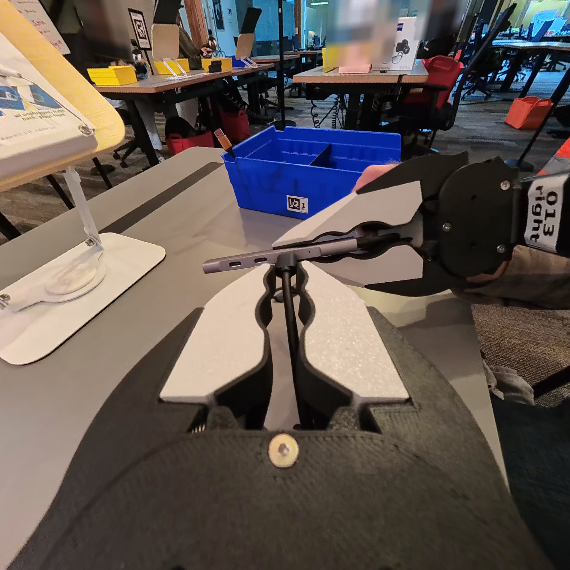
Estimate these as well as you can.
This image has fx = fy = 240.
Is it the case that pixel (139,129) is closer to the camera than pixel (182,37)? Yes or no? yes
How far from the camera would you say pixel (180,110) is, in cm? 281
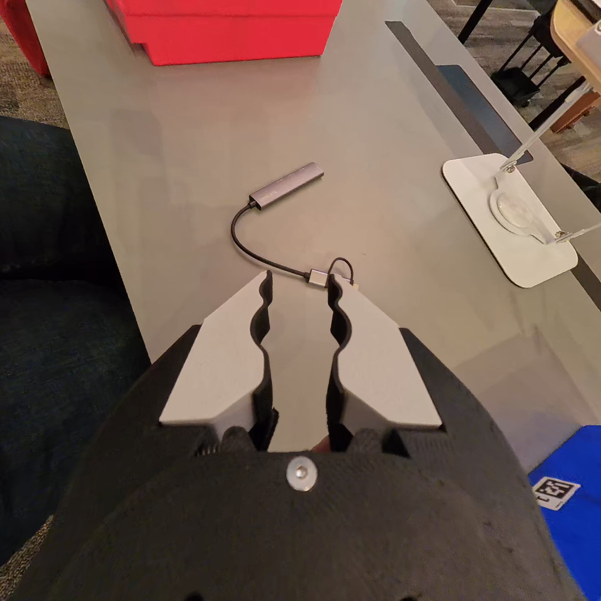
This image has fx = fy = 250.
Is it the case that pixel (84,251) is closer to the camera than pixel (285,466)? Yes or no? no
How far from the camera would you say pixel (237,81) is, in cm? 35
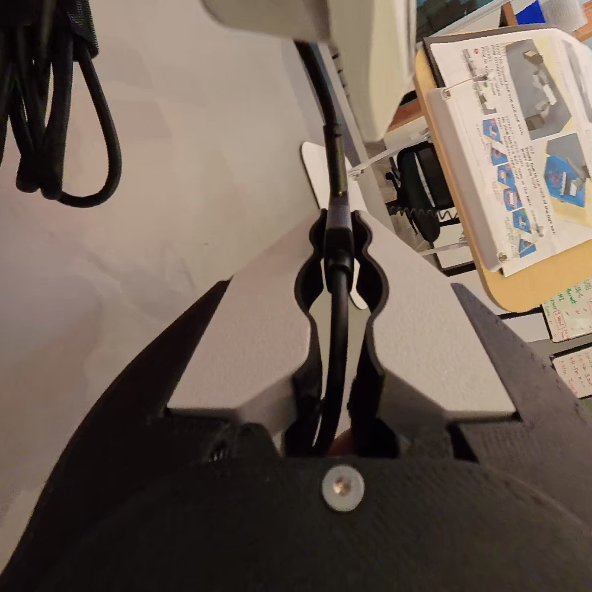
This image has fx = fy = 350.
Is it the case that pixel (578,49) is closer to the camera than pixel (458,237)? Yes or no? yes
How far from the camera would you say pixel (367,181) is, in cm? 62
